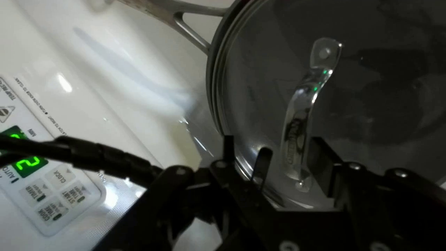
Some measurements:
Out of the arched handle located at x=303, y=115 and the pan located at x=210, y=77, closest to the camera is the arched handle.
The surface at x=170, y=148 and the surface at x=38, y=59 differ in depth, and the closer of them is the surface at x=38, y=59.
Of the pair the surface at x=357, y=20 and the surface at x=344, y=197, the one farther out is the surface at x=357, y=20.
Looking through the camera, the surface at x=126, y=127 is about 10.5 inches away.
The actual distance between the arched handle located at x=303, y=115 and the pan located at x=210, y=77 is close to 4.0 inches.
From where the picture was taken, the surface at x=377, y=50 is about 6.9 inches away.
